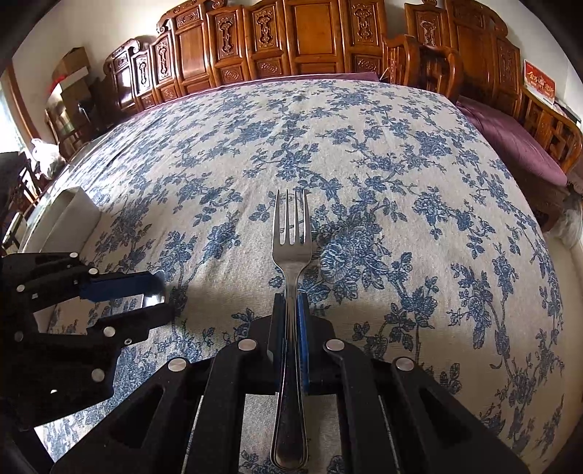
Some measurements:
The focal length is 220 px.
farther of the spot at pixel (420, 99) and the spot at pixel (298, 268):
the spot at pixel (420, 99)
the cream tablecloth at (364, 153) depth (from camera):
209 mm
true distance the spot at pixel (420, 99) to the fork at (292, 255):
422 mm
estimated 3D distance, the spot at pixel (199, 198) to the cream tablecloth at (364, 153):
171 mm
